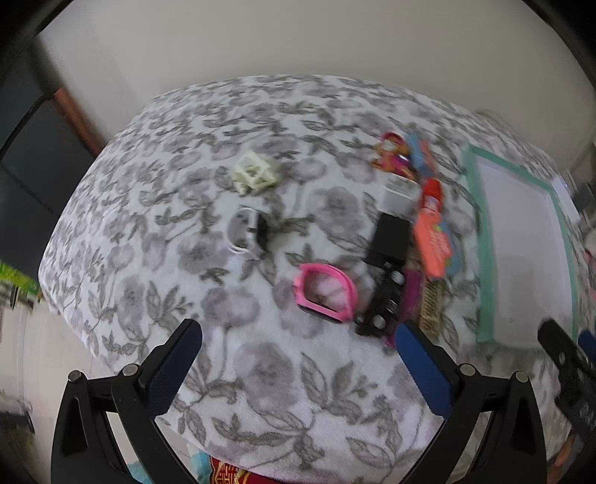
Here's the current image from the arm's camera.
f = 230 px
Prompt: Say how much deeper the spot at pixel <357, 142> sits than the spot at pixel <226, 303>. [millimetres] Answer in a sentence.
Response: Along the optical axis, the spot at pixel <357, 142> is offset behind the spot at pixel <226, 303> by 75 mm.

Prompt: So how far is the spot at pixel <323, 375> from the spot at pixel <424, 402> (millimetres)? Answer in a sentence.
Response: The direct distance between the spot at pixel <323, 375> and the spot at pixel <424, 402> works out to 110 mm.

Prompt: I'd like the distance from the camera to the spot at pixel <248, 295>. [millimetres] Answer in a sentence.
Response: The distance from the camera to the spot at pixel <248, 295> is 232 mm.

Prompt: What's the distance between the spot at pixel <245, 150> and the spot at pixel <148, 408> (millimetres)? Answer in a sentence.
Response: The segment joining the spot at pixel <245, 150> and the spot at pixel <148, 408> has a length of 347 mm.

Prompt: camera to the spot at pixel <424, 402> distance pls
[millimetres] Answer in a sentence.
Response: In camera coordinates, the spot at pixel <424, 402> has a depth of 165 mm.

Prompt: Depth reading at the spot at pixel <148, 408> (millimetres)? Answer in a sentence.
Response: Looking through the camera, the spot at pixel <148, 408> is about 53 mm away.

Prompt: What's the z-distance of the spot at pixel <245, 150> from the camera (millimetres)? Answer in a sentence.
Response: Measured from the camera, the spot at pixel <245, 150> is 323 mm away.

